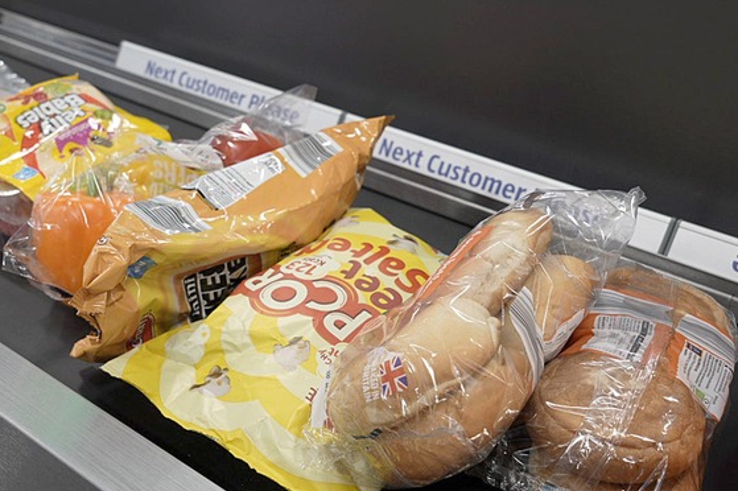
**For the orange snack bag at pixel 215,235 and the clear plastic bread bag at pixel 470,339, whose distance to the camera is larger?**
the orange snack bag

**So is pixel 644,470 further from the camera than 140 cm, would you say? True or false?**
false

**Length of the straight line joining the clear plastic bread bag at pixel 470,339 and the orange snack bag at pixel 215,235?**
26.3 cm

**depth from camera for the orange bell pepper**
115.7 cm

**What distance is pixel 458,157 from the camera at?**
147.2 cm

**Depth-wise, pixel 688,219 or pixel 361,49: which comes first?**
pixel 688,219

